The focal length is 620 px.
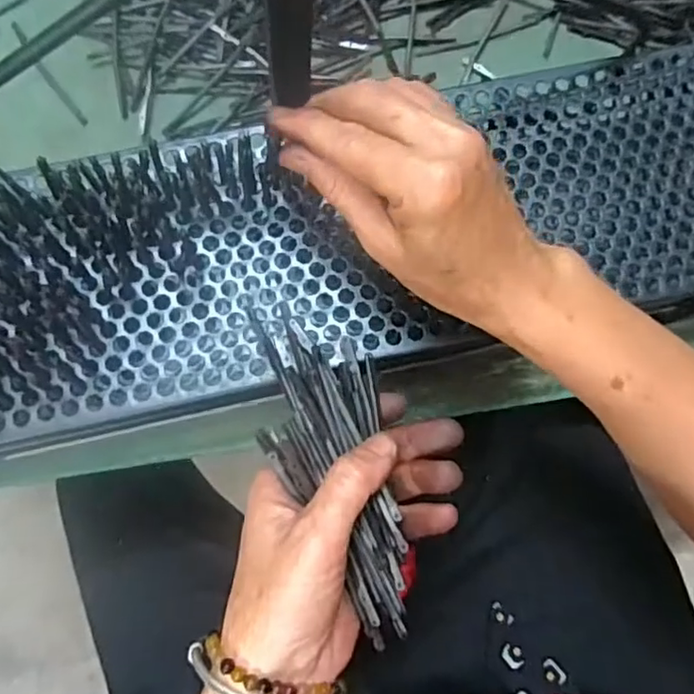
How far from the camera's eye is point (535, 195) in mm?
337

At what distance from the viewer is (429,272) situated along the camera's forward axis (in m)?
0.26

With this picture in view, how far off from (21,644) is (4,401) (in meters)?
0.78

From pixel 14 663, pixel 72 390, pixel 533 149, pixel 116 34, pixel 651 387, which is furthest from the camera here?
pixel 14 663

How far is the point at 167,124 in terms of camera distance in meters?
0.41

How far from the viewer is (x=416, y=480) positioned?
11.52 inches

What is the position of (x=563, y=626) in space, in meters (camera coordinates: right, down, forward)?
(0.139, 0.179, 0.426)

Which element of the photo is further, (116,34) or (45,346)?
(116,34)

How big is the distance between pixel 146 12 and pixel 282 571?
0.40 m

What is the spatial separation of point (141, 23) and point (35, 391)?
0.29 m

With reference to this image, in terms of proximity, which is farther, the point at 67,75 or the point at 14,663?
the point at 14,663

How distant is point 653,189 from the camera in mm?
343

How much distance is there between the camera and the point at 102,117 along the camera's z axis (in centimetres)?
41.5

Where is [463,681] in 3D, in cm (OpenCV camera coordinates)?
(7.4, 21.4, 42.4)

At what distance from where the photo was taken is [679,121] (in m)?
0.35

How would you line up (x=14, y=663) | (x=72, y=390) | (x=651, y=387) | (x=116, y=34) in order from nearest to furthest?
(x=651, y=387)
(x=72, y=390)
(x=116, y=34)
(x=14, y=663)

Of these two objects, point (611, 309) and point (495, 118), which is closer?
point (611, 309)

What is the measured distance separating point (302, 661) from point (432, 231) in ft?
0.59

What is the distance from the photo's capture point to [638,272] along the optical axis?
1.096ft

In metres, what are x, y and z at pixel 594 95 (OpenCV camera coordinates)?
(0.140, -0.145, 0.348)

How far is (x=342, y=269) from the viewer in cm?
32.4

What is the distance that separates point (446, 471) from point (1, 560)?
35.22 inches
